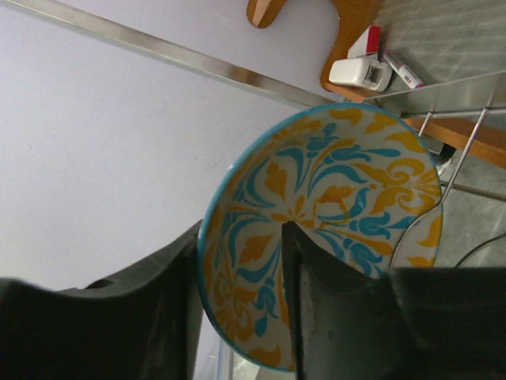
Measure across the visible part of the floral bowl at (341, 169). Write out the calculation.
Physical size ~ 12.1 cm
Edge pixels: (204, 307), (421, 143)
Size in the image = sqrt((421 - 204)**2 + (307 - 143)**2) = 272 px
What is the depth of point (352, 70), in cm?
34.3
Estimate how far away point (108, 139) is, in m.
0.53
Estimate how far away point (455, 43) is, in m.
0.25
